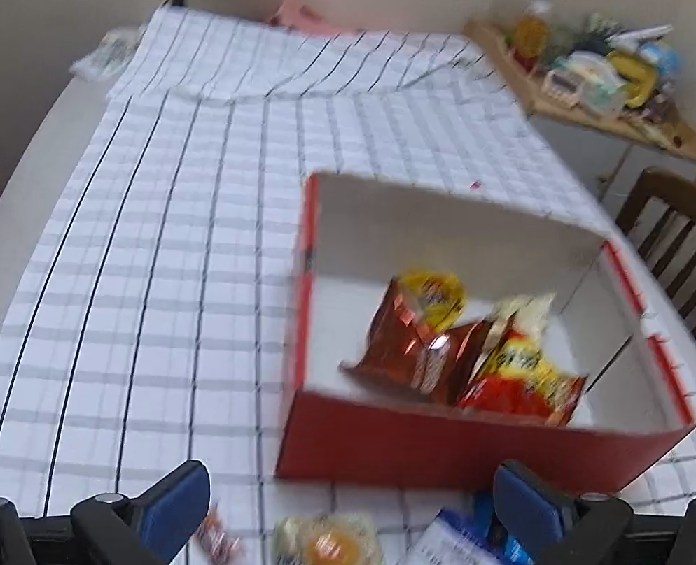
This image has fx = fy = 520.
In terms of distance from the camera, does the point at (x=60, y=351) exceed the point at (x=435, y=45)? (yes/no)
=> no
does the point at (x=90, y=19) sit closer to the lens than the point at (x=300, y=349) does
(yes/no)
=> no
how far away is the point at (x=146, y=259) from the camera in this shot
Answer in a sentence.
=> Its depth is about 0.456 meters.
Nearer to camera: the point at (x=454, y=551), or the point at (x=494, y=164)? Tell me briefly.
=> Going with the point at (x=454, y=551).
